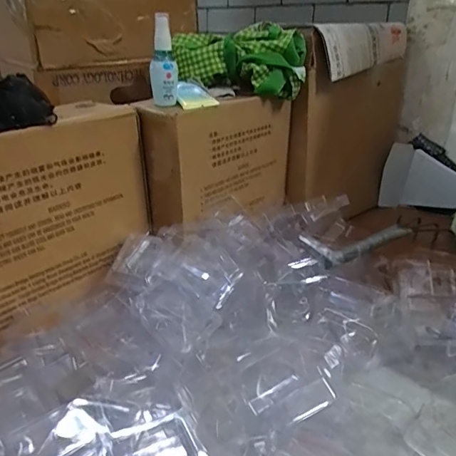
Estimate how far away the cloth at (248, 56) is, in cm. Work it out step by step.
Opposite edges: (172, 47), (305, 65)
Physical span ≈ 22.1 cm
Apparent span = √((305 - 172)² + (65 - 47)²) = 134 px
Focal length ≈ 440 px
Distance = focal length × physical span / apparent span = 440 × 22.1 / 134 = 72.6 cm
